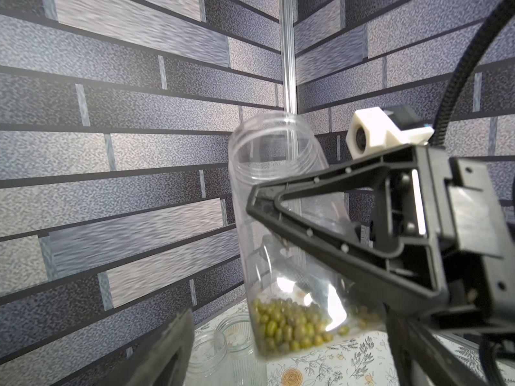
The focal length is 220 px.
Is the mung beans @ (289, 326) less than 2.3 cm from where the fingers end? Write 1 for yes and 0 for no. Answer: 1
